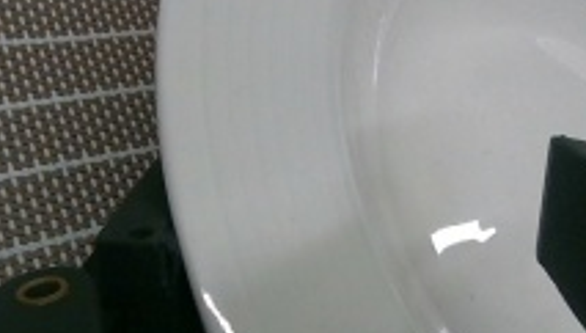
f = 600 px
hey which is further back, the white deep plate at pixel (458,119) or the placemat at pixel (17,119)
The white deep plate
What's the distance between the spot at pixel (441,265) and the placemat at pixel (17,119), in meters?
Around 0.081 meters
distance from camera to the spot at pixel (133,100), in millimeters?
Around 115 millimeters
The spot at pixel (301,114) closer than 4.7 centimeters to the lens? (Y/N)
N
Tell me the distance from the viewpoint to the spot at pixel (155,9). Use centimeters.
Around 12.6 centimeters
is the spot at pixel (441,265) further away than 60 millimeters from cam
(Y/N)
Y
